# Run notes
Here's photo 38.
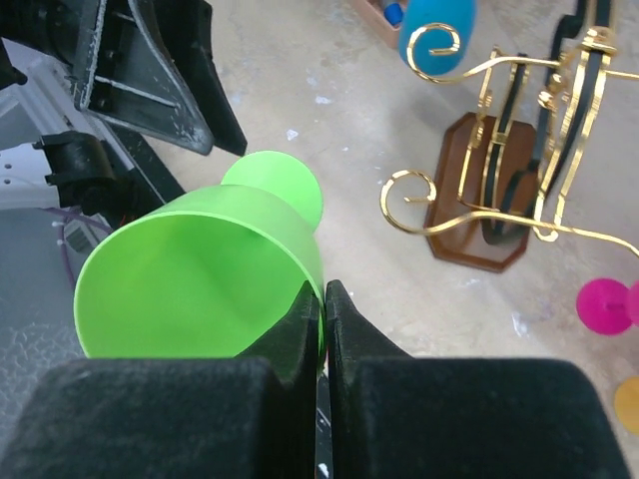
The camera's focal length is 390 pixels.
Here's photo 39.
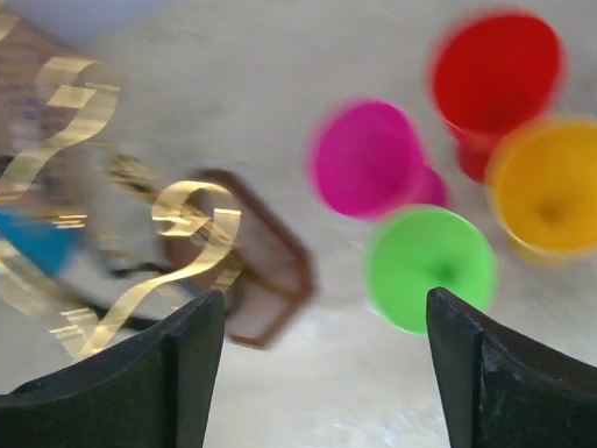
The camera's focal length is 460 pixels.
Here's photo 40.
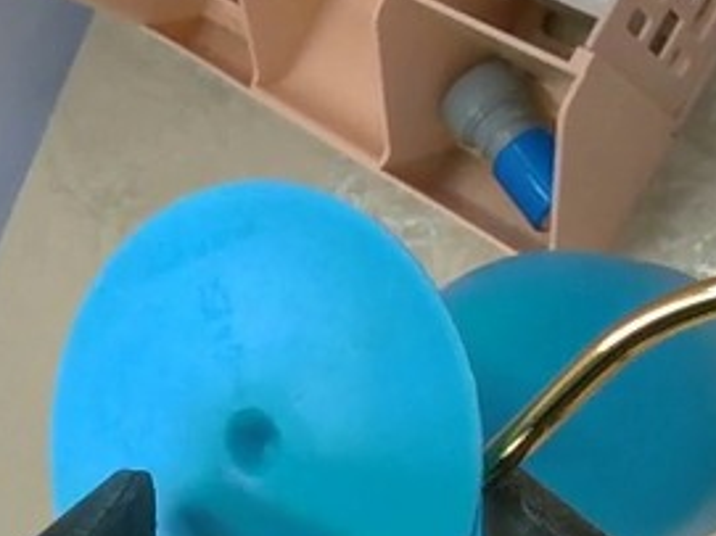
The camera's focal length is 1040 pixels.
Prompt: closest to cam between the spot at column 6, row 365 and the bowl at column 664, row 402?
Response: the bowl at column 664, row 402

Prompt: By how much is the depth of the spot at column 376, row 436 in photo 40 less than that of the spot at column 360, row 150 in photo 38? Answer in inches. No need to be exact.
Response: 17 in

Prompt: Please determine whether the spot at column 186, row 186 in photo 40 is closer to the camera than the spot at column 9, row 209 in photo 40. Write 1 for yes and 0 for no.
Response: 1

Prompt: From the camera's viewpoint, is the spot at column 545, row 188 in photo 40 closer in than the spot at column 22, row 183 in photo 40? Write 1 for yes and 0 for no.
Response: 1

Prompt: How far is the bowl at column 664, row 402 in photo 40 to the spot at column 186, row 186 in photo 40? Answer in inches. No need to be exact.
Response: 14 in

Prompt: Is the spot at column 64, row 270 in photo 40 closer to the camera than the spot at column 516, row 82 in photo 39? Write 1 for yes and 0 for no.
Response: 0

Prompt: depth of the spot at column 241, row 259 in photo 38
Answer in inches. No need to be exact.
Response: 8 in

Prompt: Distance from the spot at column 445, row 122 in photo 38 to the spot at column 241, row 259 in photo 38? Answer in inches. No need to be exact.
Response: 19 in

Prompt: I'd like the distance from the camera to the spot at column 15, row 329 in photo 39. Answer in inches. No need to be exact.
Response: 27 in

